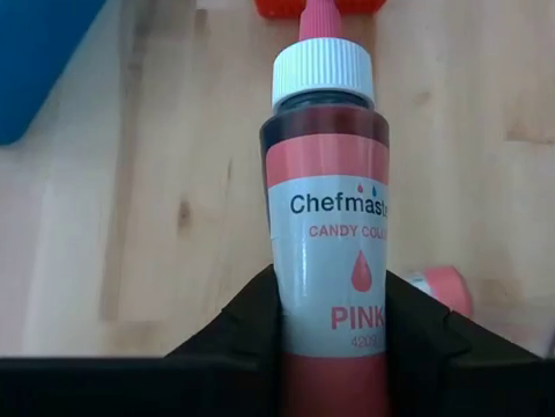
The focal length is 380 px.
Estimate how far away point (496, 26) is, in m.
0.275
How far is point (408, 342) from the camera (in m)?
0.073
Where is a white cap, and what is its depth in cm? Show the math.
Position in the image: (324, 63)
Edges: (273, 76), (371, 69)
Apparent size = √((371 - 273)² + (76 - 69)²) = 98 px
True size ≈ 2.3 cm
Depth = focal length × true size / apparent size = 380 × 2.3 / 98 = 8.9 cm
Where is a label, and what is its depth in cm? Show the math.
Position in the image: (326, 168)
Edges: (327, 134), (327, 357)
Apparent size = 357 - 134 = 223 px
True size ≈ 4.5 cm
Depth = focal length × true size / apparent size = 380 × 4.5 / 223 = 7.7 cm
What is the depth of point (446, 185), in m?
0.242
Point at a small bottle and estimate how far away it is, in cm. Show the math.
Position in the image: (326, 131)
Edges: (268, 208), (387, 208)
Apparent size = 387 - 268 = 119 px
True size ≈ 2.6 cm
Depth = focal length × true size / apparent size = 380 × 2.6 / 119 = 8.3 cm
